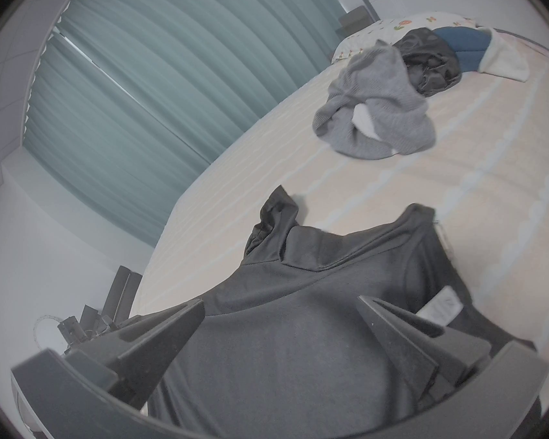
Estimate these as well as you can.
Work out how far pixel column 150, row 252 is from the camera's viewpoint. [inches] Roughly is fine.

~81 in.

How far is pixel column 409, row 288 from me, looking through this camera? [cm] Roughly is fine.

~10 cm.

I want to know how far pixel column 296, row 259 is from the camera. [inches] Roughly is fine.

~7 in.

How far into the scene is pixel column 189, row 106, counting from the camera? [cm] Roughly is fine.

~107 cm.

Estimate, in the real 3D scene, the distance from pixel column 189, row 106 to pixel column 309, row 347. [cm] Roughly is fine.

~155 cm.

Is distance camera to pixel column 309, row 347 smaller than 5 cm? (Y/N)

N.

